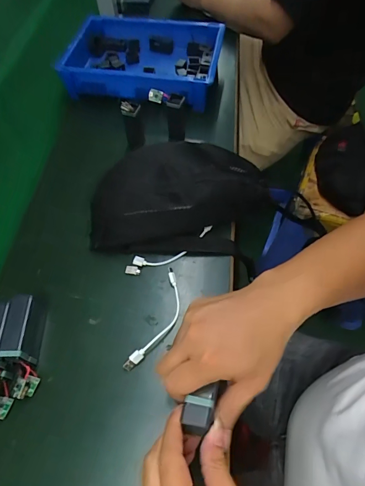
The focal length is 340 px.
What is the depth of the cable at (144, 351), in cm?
43.9
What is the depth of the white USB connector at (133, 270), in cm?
48.5
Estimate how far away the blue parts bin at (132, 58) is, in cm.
69.2
